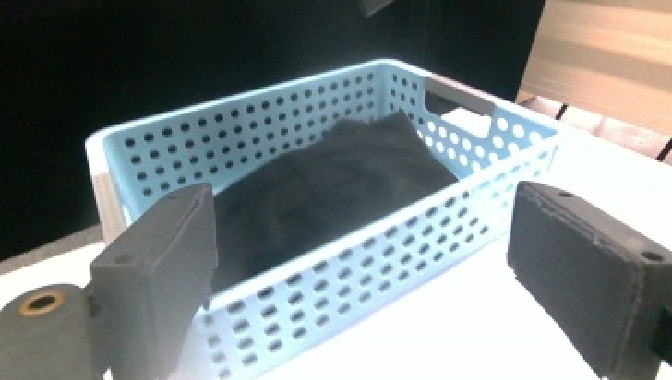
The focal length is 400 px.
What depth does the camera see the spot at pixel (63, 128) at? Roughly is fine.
934 millimeters

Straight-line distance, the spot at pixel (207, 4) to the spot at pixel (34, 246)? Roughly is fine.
817 millimeters

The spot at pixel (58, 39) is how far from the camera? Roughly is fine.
824 millimeters

